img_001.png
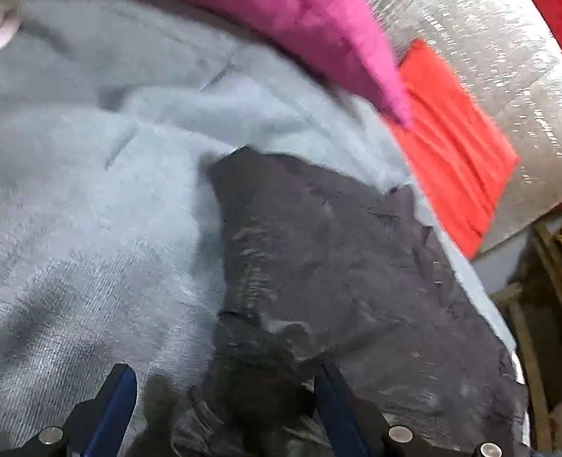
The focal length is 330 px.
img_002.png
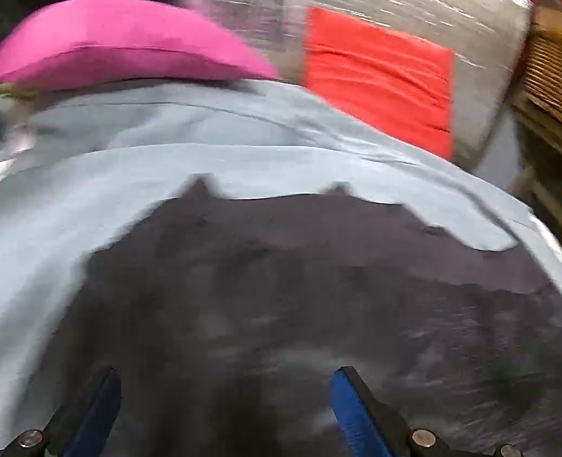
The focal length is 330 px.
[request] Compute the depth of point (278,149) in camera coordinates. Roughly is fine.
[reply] 18 inches
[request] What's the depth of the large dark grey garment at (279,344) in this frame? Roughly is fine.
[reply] 7 inches
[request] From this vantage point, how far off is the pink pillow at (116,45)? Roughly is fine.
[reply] 13 inches
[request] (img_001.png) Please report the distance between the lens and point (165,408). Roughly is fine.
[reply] 5 inches
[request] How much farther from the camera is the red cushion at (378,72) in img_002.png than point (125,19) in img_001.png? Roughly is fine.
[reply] 18 inches
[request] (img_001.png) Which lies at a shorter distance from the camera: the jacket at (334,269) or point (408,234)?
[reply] the jacket at (334,269)
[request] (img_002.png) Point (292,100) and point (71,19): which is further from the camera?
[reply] point (292,100)
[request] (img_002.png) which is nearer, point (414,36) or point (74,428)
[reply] point (74,428)
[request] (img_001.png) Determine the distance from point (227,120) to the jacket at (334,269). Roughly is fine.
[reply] 7 inches
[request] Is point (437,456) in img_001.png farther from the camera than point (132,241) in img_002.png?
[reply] no
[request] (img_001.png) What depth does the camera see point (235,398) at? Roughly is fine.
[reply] 5 inches
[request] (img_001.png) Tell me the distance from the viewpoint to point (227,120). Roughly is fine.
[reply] 11 inches
